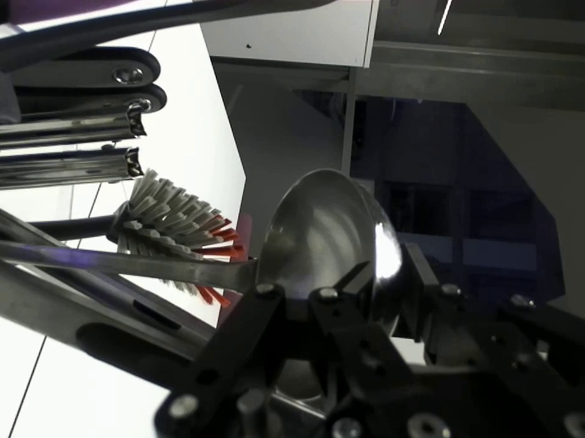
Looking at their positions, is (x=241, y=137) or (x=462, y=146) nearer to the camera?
(x=241, y=137)

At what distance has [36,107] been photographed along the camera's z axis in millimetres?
210

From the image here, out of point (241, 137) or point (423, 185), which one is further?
point (423, 185)

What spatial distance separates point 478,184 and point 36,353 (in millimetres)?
3078

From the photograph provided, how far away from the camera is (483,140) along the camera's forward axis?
3.125 metres

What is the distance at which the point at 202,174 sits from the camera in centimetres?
96.8

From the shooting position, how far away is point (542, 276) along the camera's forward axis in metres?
2.728

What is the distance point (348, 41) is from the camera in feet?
6.182

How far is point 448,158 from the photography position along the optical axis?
3.147 meters

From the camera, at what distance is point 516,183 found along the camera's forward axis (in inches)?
116.27

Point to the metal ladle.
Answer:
[322, 235]

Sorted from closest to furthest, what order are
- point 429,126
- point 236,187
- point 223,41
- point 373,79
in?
point 236,187 < point 223,41 < point 373,79 < point 429,126

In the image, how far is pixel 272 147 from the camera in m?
2.371

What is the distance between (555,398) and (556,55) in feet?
10.140

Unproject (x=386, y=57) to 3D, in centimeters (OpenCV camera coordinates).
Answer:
(58.0, -100.0, 254.6)

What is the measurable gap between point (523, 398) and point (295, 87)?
2.601 metres

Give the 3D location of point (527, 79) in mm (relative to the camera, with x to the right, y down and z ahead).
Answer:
(1463, -868, 2518)

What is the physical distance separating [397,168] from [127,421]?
2.810 metres
